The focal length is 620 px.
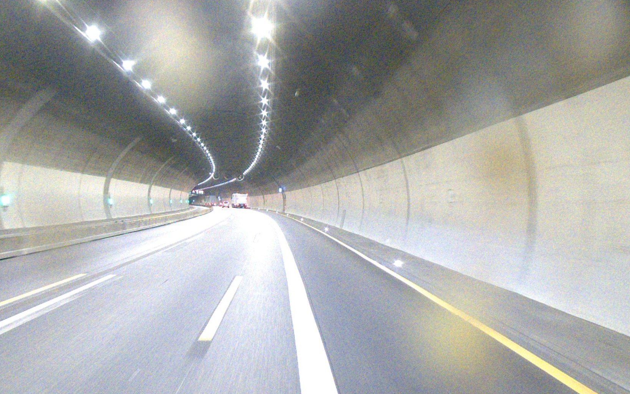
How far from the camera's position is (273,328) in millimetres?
7708

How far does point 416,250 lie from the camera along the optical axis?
19002 millimetres

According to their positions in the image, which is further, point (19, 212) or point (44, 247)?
point (19, 212)

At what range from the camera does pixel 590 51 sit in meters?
8.01

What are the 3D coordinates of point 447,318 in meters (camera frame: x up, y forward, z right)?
(-1.62, 8.64, 1.84)

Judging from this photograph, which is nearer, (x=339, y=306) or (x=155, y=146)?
(x=339, y=306)

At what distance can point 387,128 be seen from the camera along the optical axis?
20.8m

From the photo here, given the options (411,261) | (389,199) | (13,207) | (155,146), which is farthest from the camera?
(155,146)

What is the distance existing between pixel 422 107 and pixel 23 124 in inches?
758

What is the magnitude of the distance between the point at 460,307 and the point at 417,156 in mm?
9626

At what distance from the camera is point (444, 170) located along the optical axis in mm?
16291

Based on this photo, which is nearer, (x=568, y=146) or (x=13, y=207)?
(x=568, y=146)

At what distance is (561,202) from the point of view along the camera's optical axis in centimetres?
985

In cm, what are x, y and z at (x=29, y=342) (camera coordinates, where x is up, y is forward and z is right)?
(-150, 659, -309)

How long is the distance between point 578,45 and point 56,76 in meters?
22.8

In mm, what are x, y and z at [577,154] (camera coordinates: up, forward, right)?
(602, 9199, 3877)

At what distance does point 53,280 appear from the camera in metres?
11.7

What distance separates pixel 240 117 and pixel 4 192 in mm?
23114

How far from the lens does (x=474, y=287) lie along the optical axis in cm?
1167

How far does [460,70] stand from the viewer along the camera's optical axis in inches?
488

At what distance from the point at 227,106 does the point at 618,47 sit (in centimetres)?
3786

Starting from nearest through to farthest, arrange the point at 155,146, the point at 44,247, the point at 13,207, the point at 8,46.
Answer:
the point at 44,247 → the point at 8,46 → the point at 13,207 → the point at 155,146

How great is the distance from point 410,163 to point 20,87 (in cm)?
1584
